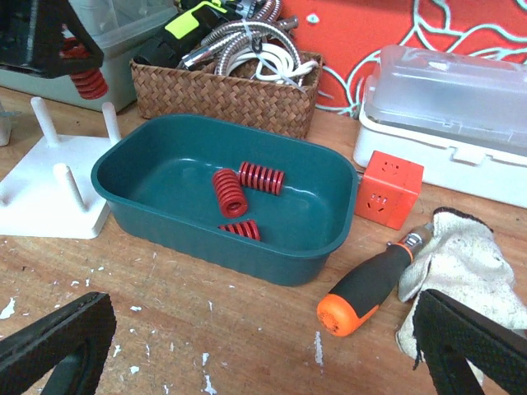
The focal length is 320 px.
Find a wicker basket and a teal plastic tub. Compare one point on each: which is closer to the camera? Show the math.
Wicker basket: pixel (273, 107), depth ≈ 43.0 cm
Teal plastic tub: pixel (152, 177), depth ≈ 38.3 cm
Compare the depths: 38.3 < 43.0
Closer to the camera: teal plastic tub
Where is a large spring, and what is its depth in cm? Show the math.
Position in the image: (229, 192)
Opposite edges: (223, 168), (236, 216)
Size in the image = √((236 - 223)² + (216 - 168)²) = 50 px
Real size ≈ 5.8 cm
Distance = focal length × real size / size in the image = 320 × 5.8 / 50 = 37.1 cm
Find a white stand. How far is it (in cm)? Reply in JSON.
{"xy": [50, 199], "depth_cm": 33.2}
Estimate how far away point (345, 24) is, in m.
0.516
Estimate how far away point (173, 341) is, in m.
0.251
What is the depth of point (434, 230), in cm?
35.9
